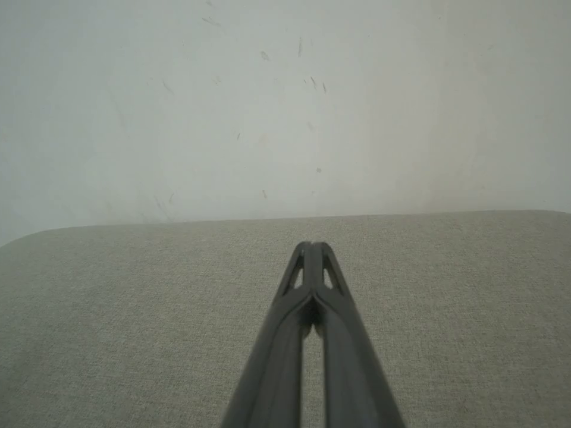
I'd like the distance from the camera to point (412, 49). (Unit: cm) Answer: Roughly 45.3 cm.
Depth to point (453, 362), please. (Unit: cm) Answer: Its depth is about 22.1 cm.
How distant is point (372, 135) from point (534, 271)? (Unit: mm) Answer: They're about 338 mm apart.
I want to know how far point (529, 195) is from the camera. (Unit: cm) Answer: Its depth is about 52.1 cm.
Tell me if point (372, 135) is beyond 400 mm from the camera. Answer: Yes
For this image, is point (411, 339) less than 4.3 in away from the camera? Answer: No
